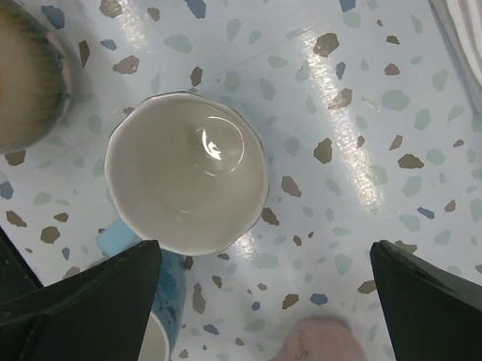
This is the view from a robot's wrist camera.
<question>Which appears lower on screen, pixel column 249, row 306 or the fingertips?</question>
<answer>Pixel column 249, row 306.</answer>
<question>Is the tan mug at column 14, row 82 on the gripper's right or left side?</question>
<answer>Left.</answer>
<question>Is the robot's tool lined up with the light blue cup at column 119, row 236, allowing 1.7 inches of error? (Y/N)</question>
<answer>N.</answer>
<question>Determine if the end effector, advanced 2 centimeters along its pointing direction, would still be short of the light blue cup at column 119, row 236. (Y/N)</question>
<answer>Y.</answer>
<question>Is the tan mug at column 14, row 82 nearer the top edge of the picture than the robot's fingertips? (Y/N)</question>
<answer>Y.</answer>
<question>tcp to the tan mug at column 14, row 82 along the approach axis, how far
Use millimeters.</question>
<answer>98 millimeters.</answer>
